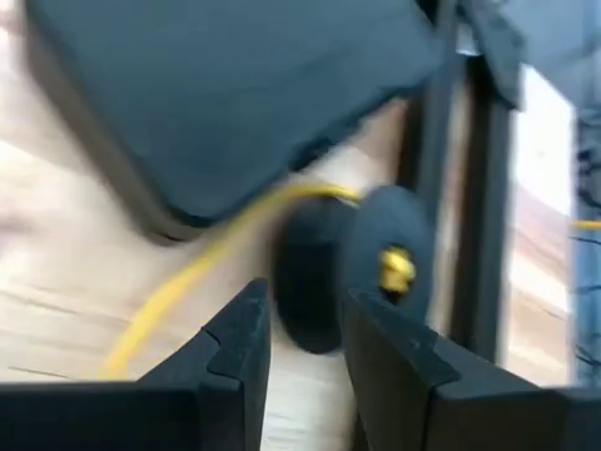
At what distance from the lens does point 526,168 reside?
28.7 centimetres

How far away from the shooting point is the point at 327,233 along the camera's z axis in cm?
15.8

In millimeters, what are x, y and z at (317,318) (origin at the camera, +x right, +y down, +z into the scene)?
(6, 35, 153)

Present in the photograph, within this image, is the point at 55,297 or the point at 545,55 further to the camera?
the point at 545,55

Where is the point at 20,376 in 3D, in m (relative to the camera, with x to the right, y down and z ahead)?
(-0.085, 0.046, 0.115)

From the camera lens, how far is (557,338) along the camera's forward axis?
27.7cm

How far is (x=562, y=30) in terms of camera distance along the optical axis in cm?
227.2

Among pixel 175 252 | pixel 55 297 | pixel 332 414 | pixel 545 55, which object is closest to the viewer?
pixel 55 297

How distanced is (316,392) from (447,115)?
0.520 feet

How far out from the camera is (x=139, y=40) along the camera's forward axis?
0.116m

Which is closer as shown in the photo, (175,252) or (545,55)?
(175,252)

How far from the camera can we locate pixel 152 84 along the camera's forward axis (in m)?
0.115

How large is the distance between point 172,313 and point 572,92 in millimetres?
2620

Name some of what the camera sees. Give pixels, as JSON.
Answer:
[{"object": "yellow cord", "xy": [180, 282]}]

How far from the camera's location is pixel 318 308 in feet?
0.498

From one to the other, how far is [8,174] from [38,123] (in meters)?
0.020

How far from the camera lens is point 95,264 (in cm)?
13.2

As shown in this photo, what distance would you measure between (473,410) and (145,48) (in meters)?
0.120
